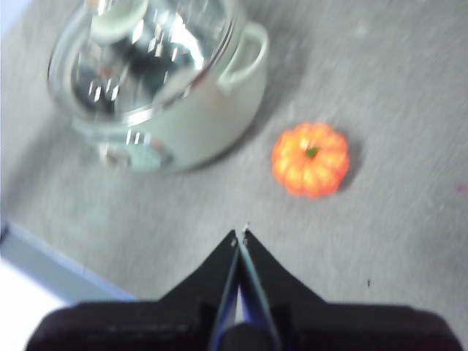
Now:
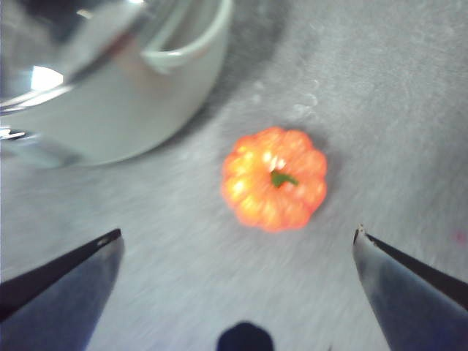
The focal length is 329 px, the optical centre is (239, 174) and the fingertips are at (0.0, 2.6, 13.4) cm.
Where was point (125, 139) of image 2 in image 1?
[203, 142]
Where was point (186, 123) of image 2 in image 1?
[240, 136]
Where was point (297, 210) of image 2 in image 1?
[328, 173]
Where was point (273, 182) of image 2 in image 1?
[308, 155]
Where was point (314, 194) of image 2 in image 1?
[339, 161]
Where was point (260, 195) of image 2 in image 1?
[300, 166]
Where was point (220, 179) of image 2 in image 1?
[270, 169]
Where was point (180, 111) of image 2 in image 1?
[236, 126]
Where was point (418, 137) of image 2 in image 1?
[416, 123]
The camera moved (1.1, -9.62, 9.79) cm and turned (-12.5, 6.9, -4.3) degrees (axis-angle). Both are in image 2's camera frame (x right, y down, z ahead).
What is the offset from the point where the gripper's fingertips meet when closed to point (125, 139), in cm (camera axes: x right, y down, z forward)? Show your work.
In image 1: (203, 142)
Lens distortion: small
Corrected for the turn = (203, 142) rotated by (12.5, -6.9, 4.3) degrees = (165, 61)
Disparity in y = 61 - 139 = -78 px
Pixels from centre = 61 - 174 = -113 px
Depth = (focal length * move down - pixels from centre * move ahead) / disparity = (329 * (-9.62) - (-113) * 9.79) / (-78) = (-3164.98 - (-1106.27)) / (-78) = -2058.71 / (-78) = 26.4 cm
Right of the camera = (x - centre x) * depth / focal length = (125 - 239) * 26.4 / 329 = -9.1 cm
Down from the camera = (y - centre y) * depth / focal length = (139 - 174) * 26.4 / 329 = -2.8 cm
Offset = (right, down, depth) - fingertips = (-9.1, -2.8, 26.4) - (0.0, 2.6, 13.4) = (-9.1, -5.4, 13.0) cm
Would closing now pinch that exact spot? no
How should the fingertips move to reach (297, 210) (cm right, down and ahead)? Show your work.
In image 1: (328, 173)
Lens distortion: small
Corrected for the turn = (328, 173) rotated by (12.5, -6.9, 4.3) degrees = (291, 106)
Disparity in y = 106 - 210 = -104 px
Pixels from centre = 106 - 174 = -68 px
Depth = (focal length * move down - pixels from centre * move ahead) / disparity = (329 * (-9.62) - (-68) * 9.79) / (-104) = (-3164.98 - (-665.72)) / (-104) = -2499.26 / (-104) = 24.0 cm
Right of the camera = (x - centre x) * depth / focal length = (297 - 239) * 24.0 / 329 = 4.2 cm
Down from the camera = (y - centre y) * depth / focal length = (210 - 174) * 24.0 / 329 = 2.6 cm
Offset = (right, down, depth) - fingertips = (4.2, 2.6, 24.0) - (0.0, 2.6, 13.4) = (4.2, 0.0, 10.6) cm
Would closing now pinch that exact spot? no
